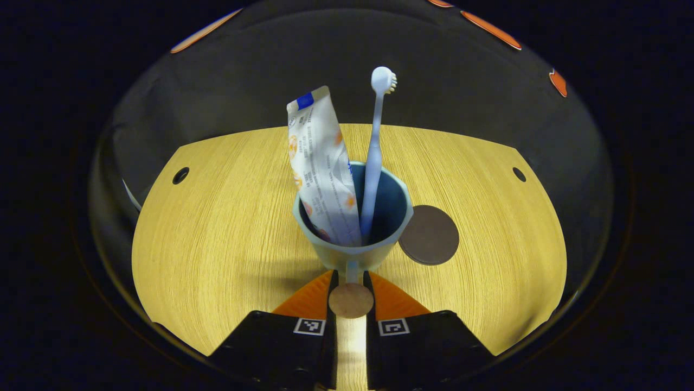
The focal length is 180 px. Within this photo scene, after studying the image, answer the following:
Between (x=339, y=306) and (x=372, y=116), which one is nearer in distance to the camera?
(x=339, y=306)

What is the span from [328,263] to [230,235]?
15.5cm

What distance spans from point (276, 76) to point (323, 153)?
0.277 m

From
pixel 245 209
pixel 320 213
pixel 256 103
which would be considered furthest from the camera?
pixel 256 103

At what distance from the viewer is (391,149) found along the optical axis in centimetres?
29.9

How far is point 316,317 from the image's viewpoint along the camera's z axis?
68mm

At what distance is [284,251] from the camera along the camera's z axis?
19.0 cm

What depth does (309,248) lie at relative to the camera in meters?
0.194

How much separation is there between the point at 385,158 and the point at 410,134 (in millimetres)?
116

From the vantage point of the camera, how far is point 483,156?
315 millimetres

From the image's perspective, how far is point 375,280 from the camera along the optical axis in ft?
0.362

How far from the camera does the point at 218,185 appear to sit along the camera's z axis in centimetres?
24.3

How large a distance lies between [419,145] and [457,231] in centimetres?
20.3

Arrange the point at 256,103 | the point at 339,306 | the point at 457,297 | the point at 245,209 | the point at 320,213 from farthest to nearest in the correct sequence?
the point at 256,103 → the point at 245,209 → the point at 457,297 → the point at 320,213 → the point at 339,306

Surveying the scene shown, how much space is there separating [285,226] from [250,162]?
0.537 ft

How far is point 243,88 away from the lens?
0.227 meters

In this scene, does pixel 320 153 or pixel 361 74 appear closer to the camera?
pixel 320 153

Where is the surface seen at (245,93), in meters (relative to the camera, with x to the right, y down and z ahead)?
(-0.200, -0.236, 0.240)

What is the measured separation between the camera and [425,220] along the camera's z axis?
0.217 meters

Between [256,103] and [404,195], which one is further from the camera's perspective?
[256,103]

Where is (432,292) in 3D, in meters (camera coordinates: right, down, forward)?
(0.106, 0.130, 0.162)

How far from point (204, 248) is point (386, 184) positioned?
25.6 cm

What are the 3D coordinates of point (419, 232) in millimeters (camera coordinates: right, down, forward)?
(97, 51, 208)
